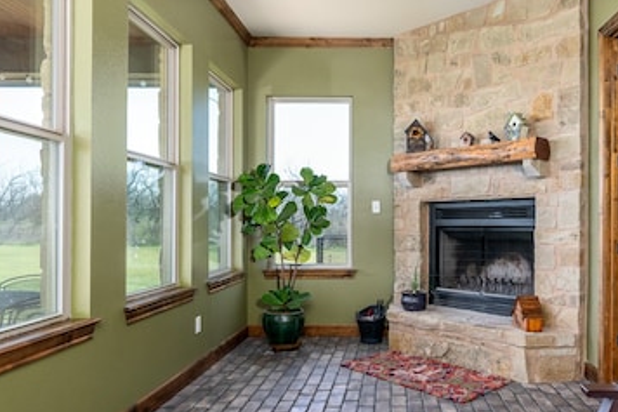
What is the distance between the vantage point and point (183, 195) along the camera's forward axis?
383 cm

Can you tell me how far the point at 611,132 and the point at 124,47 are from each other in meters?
3.04

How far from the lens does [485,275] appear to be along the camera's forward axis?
13.5ft

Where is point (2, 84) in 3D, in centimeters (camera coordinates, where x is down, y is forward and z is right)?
(-50, 230, -121)

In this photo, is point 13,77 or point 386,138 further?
point 386,138

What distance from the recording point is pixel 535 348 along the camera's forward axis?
3.28 metres

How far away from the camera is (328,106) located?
5.09 meters

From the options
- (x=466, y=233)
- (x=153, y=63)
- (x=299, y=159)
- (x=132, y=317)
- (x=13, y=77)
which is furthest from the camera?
(x=299, y=159)

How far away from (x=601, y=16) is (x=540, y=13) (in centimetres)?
53

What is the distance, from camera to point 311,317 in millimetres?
5052

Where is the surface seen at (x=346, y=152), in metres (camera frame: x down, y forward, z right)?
(-0.54, 5.05, 0.40)

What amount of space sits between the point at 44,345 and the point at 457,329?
271 cm

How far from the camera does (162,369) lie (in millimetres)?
3370

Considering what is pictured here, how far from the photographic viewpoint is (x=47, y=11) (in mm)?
2555

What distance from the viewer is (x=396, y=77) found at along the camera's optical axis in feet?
15.5

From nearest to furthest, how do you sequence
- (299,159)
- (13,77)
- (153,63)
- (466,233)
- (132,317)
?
(13,77) < (132,317) < (153,63) < (466,233) < (299,159)

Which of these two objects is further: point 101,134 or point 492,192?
point 492,192

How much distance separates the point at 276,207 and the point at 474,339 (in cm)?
201

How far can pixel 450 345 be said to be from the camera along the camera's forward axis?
3853 mm

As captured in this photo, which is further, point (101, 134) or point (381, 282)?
point (381, 282)

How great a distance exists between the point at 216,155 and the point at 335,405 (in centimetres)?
253

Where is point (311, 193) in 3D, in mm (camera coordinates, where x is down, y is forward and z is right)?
(-112, 4598, 55)

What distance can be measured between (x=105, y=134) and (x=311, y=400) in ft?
6.48
